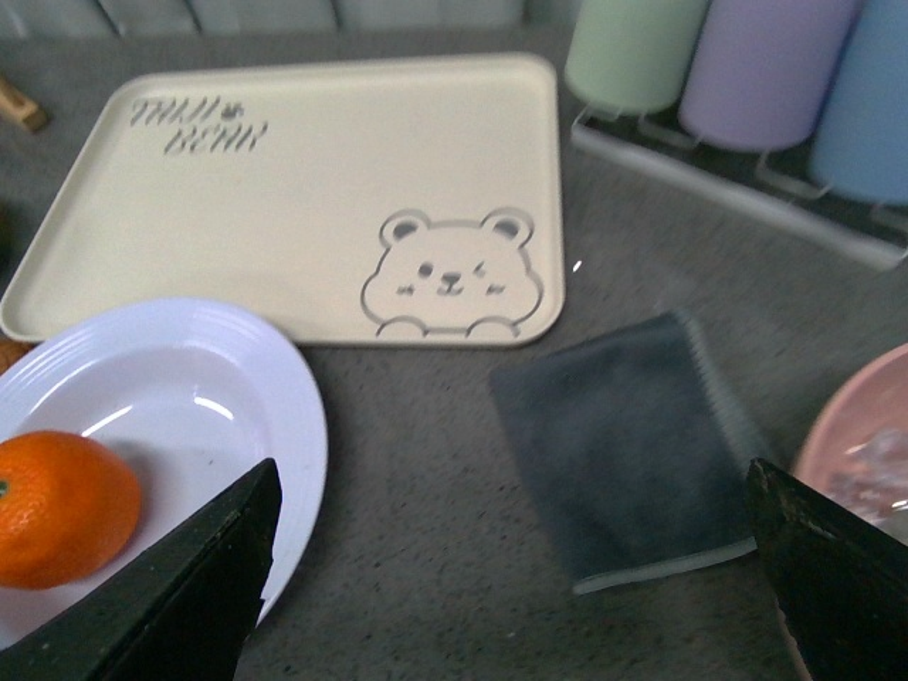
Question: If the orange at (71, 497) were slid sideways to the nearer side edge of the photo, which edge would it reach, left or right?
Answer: Left

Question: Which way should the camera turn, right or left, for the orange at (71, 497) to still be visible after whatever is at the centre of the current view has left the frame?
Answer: Left

